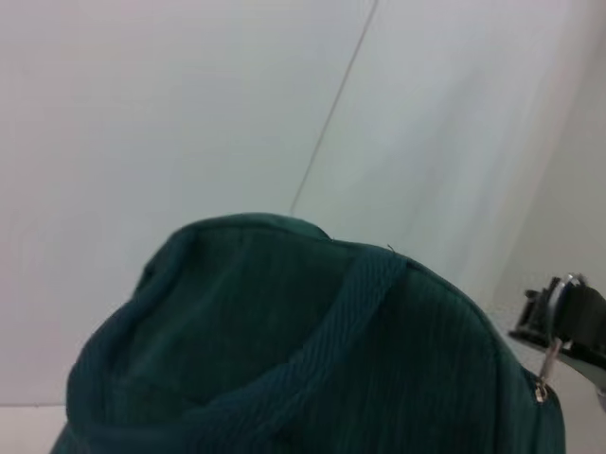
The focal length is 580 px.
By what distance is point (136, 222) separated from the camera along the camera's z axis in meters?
0.482

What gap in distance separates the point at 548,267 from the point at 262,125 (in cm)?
126.4

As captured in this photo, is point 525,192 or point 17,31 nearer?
point 17,31

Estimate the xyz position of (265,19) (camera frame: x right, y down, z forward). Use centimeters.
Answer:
(-2.8, -19.3, 53.2)

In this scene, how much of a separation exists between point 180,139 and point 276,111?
129 millimetres

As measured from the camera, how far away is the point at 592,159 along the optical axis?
1.602m

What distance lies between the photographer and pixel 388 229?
89.8 cm

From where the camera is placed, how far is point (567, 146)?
1635 mm

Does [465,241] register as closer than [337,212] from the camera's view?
No

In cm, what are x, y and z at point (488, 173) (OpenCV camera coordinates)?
(40.1, -11.8, 121.6)

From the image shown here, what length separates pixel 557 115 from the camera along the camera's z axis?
5.022 feet

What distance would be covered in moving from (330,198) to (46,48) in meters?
0.412

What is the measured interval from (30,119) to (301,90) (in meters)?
0.298

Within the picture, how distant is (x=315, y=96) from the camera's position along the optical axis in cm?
63.3

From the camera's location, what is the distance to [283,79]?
0.580 m

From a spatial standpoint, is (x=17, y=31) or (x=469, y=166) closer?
(x=17, y=31)

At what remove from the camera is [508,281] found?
162.0 centimetres

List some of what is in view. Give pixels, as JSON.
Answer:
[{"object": "handle strap", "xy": [323, 331]}]
